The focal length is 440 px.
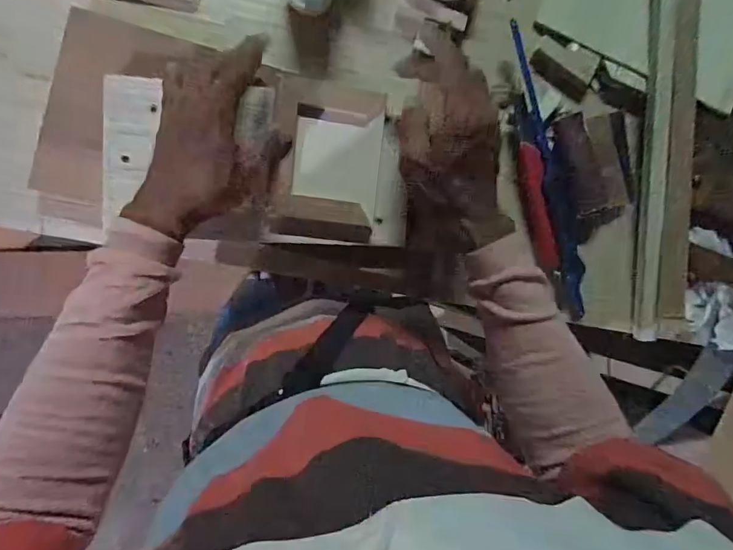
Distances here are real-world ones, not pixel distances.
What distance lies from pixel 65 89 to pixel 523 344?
446mm

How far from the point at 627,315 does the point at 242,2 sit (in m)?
0.508

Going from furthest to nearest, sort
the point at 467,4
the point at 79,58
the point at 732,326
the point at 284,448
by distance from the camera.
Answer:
the point at 732,326, the point at 467,4, the point at 79,58, the point at 284,448

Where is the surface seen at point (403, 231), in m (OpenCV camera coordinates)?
(0.034, -0.040, 0.405)

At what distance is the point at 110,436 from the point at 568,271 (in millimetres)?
433

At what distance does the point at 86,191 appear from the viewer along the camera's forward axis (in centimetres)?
41.0

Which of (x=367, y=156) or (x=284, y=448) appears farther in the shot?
(x=367, y=156)

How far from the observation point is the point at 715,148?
1.536 ft

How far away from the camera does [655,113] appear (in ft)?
1.471

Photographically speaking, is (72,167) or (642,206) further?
(642,206)

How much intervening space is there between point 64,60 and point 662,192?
1.898ft

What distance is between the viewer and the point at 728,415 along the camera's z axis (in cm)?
54.0

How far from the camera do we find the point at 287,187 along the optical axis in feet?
1.258

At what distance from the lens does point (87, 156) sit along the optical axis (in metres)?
0.404

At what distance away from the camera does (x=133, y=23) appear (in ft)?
1.282

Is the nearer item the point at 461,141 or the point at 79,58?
the point at 461,141

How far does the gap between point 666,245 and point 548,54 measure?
229mm

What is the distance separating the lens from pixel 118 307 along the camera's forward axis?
0.285 metres

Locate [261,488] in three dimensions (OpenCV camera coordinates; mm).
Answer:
(-57, 116, 242)

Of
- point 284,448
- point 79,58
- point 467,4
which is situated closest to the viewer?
point 284,448

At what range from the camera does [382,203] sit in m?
0.401

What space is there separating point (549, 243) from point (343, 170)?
0.226m

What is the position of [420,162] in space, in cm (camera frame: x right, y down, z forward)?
(4.1, -8.5, 33.0)
